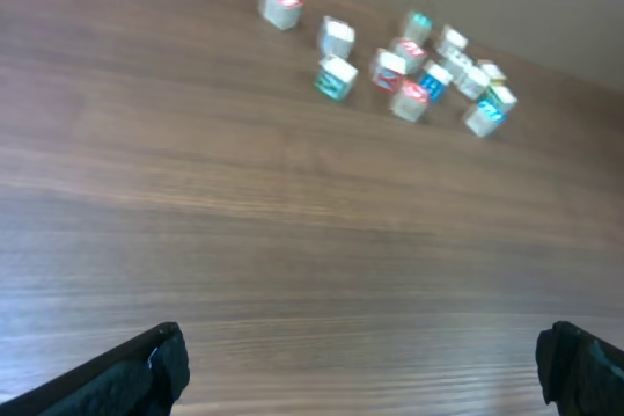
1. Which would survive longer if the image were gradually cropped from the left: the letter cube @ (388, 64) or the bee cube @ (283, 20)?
the letter cube
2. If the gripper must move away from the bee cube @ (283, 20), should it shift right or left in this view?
right
